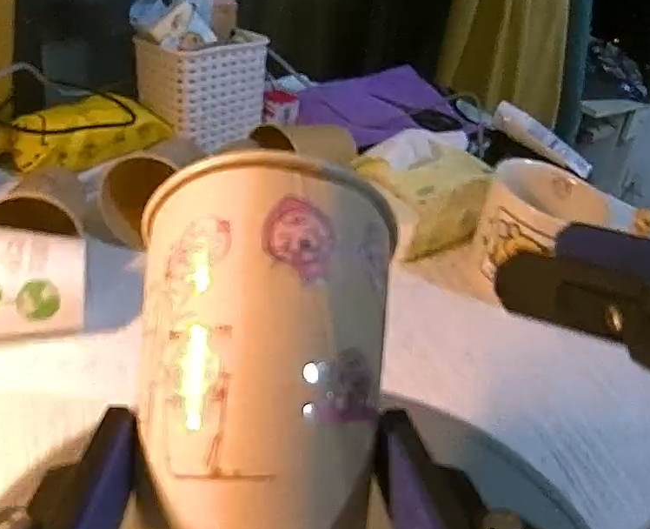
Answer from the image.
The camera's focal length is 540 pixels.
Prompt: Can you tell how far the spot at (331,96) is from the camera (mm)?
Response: 561 mm

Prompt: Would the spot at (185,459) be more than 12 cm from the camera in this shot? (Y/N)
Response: N

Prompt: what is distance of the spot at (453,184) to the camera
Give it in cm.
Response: 40.3 cm

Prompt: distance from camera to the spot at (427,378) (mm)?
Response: 308 mm

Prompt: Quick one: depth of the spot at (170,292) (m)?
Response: 0.113 m

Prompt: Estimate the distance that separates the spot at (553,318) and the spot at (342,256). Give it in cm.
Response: 6.5 cm

